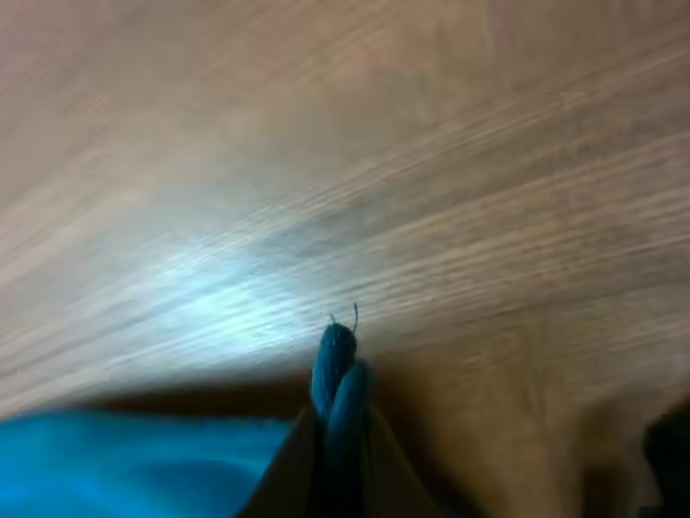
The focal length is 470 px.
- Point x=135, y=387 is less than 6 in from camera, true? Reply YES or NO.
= NO
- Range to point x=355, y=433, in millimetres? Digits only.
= 78
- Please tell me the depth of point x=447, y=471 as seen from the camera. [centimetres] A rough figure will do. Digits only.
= 17
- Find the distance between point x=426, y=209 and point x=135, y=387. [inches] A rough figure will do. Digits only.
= 7
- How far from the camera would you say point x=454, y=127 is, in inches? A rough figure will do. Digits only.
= 6
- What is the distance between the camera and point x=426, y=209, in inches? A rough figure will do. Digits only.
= 7
